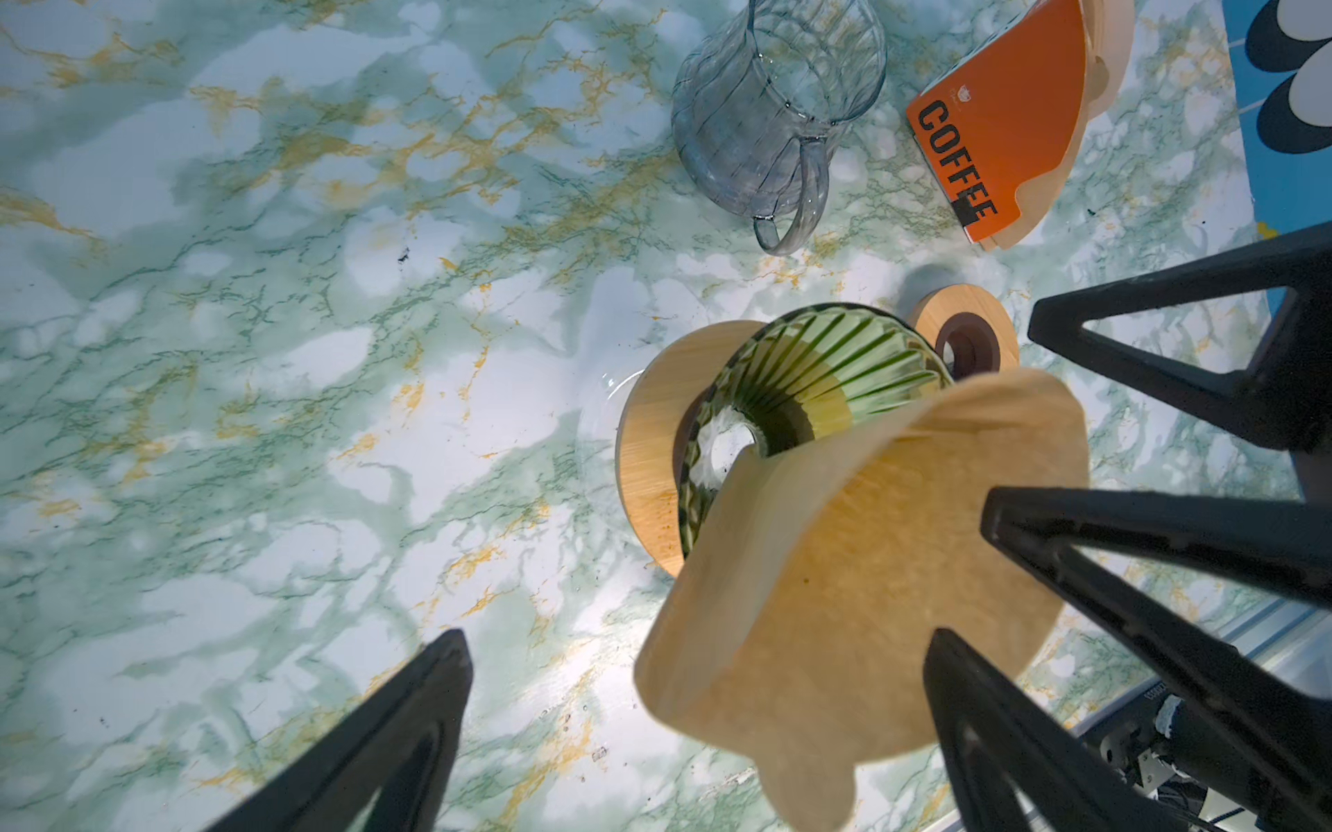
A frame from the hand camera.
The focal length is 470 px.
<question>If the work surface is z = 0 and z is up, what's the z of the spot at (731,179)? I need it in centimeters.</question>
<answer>3.4 centimeters</answer>
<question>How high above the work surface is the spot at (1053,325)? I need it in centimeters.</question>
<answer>16.9 centimeters</answer>
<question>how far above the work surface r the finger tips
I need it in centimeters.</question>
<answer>19.8 centimeters</answer>
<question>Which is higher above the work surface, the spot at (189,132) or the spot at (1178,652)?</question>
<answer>the spot at (1178,652)</answer>
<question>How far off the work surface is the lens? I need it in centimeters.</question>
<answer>28.9 centimeters</answer>
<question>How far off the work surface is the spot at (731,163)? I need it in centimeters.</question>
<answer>4.3 centimeters</answer>
